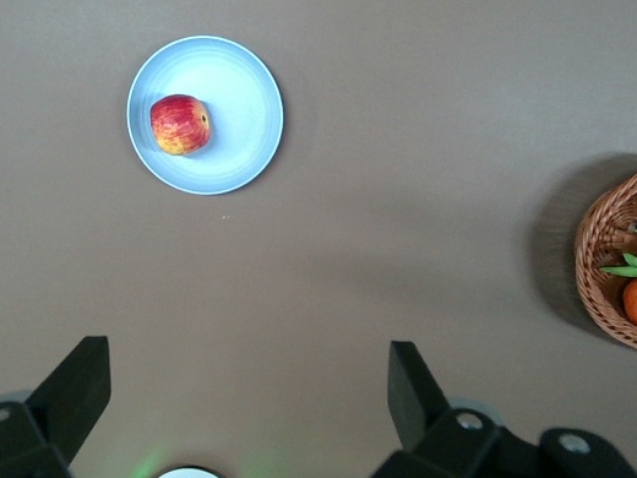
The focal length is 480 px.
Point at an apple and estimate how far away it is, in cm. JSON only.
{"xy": [179, 115], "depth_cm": 55.2}
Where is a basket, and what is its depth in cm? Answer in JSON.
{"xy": [611, 220], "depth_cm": 60.1}
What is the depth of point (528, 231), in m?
0.636
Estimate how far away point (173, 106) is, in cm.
55.3
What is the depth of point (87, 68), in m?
0.623
